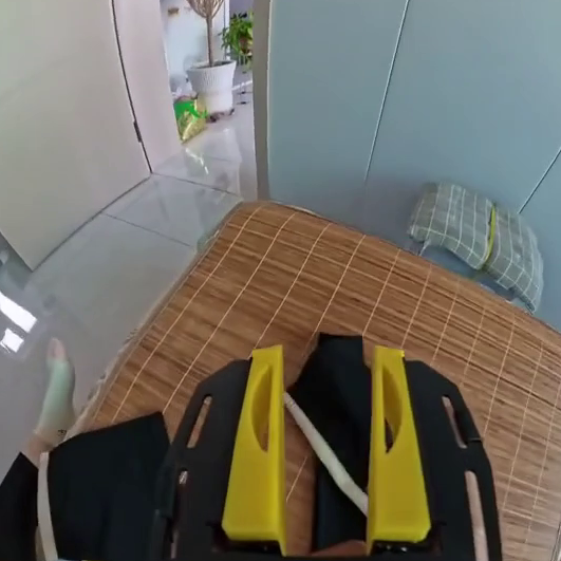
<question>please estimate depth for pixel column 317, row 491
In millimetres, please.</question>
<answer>~292 millimetres</answer>
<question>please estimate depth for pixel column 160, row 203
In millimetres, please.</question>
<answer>~1609 millimetres</answer>
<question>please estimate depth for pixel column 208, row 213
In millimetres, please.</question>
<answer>~1544 millimetres</answer>
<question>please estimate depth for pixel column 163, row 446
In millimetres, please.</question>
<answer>~337 millimetres</answer>
